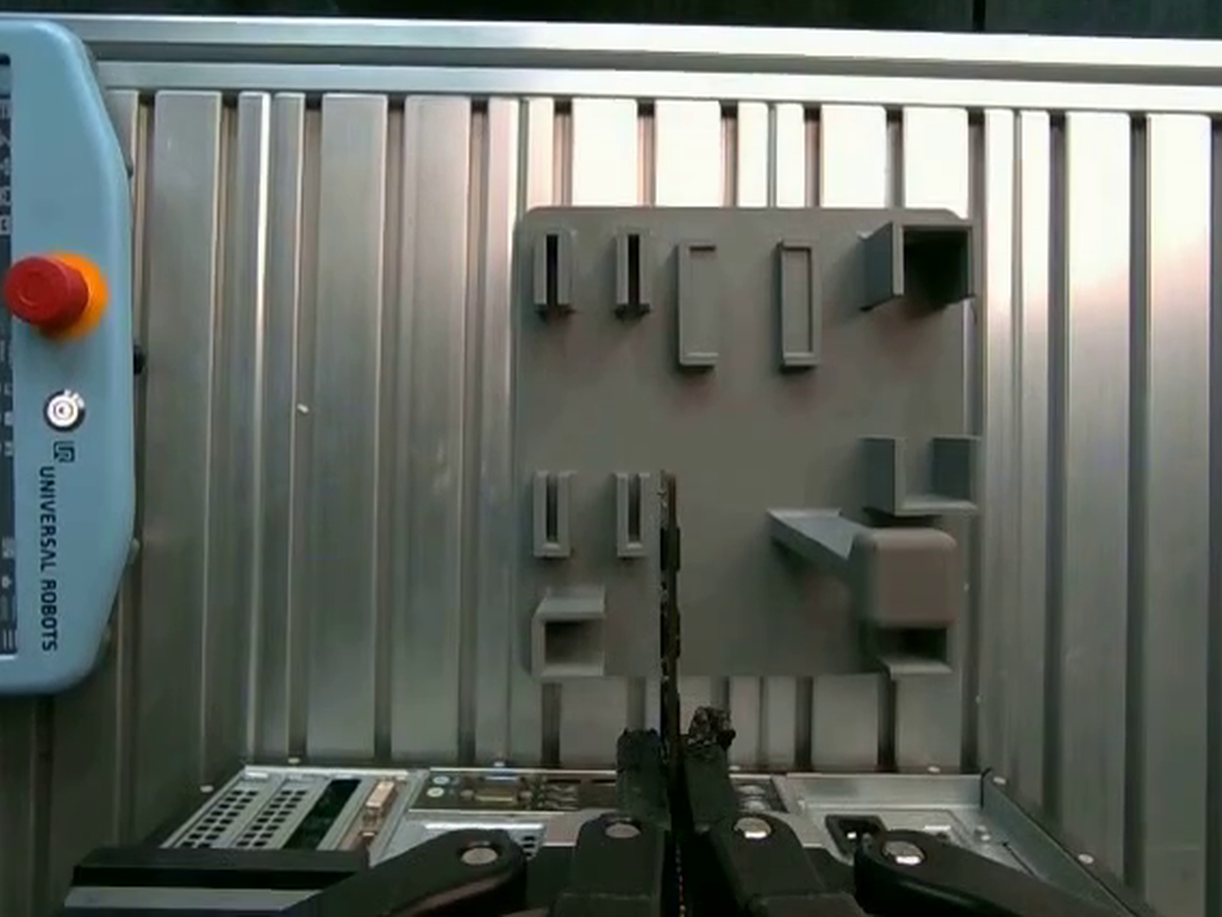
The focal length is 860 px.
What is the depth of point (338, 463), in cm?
39.9
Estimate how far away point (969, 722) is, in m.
0.400
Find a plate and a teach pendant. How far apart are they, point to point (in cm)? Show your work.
Plate: pixel (743, 446), depth: about 39.5 cm
Teach pendant: pixel (13, 358), depth: about 36.4 cm
Offset across the image: about 32.1 cm
Depth offset = 39.5 - 36.4 = 3.1 cm
Total distance = sqrt(offset across the image^2 + depth offset^2) = sqrt(32.1^2 + 3.1^2) = 32.2 cm
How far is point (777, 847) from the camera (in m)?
0.106
